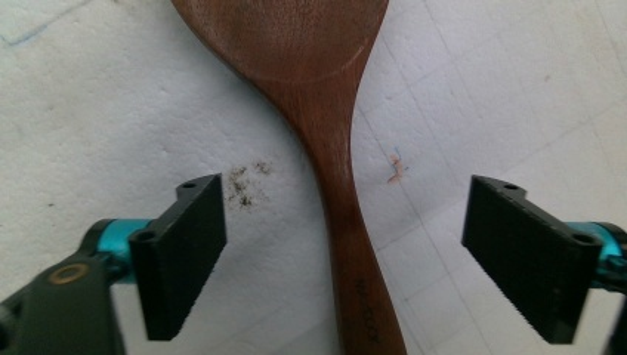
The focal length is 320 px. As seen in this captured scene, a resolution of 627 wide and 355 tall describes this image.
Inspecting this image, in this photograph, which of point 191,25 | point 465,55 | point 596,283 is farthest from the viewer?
point 465,55

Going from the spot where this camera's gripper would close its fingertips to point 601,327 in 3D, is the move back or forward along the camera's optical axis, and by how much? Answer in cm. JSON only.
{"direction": "forward", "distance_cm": 1.8}

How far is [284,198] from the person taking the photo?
0.117 meters

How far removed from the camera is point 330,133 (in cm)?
10.4

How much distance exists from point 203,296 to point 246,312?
0.017 m

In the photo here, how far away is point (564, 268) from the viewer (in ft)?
0.206

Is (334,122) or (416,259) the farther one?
(416,259)

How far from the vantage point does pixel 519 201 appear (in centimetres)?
7.7

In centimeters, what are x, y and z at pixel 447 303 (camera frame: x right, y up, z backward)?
(5.4, -5.1, -12.8)

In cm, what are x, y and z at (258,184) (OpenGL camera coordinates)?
(-2.0, -0.2, -11.5)

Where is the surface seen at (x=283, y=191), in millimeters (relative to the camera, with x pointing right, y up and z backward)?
(-11, -5, -117)

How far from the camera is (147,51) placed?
0.107 meters

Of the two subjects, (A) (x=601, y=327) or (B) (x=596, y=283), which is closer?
(B) (x=596, y=283)

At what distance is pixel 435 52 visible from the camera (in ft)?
0.383

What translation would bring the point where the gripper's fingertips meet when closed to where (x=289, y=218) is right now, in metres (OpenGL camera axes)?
(-0.019, -0.007, -0.004)

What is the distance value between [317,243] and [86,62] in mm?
100

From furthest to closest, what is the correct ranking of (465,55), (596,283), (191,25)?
(465,55) > (191,25) > (596,283)

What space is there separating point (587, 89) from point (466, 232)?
83 millimetres

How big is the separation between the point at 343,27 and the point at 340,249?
72mm

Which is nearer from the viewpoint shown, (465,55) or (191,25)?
(191,25)

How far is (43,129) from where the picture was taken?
0.106 m

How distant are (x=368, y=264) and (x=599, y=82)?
0.115 metres

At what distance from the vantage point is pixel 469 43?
0.117 metres

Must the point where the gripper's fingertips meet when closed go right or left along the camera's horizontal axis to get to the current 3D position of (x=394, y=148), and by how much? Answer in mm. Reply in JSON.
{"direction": "right", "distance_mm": 20}

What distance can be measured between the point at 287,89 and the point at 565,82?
10.8 cm

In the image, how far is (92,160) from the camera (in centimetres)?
10.9

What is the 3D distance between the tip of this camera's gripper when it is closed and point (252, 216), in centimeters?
3.3
